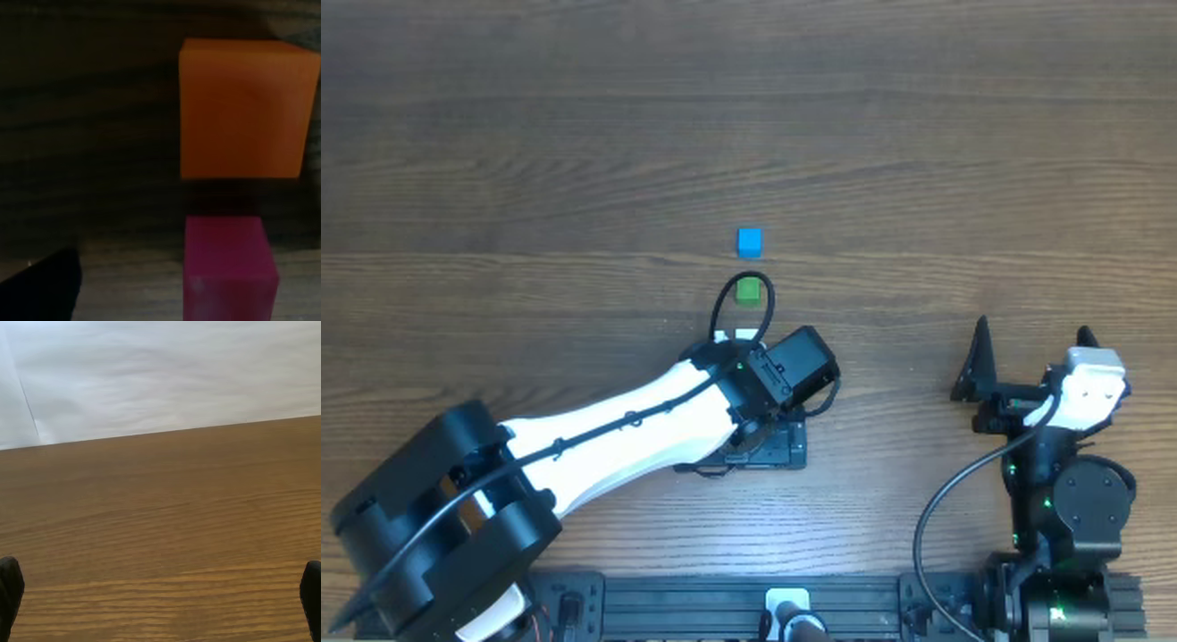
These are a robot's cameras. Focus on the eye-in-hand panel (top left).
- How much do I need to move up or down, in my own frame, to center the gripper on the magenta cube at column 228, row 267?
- up: 1.4 cm
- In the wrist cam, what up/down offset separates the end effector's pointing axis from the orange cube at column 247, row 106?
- up: 6.0 cm
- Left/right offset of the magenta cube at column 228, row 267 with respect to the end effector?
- right: 0.7 cm
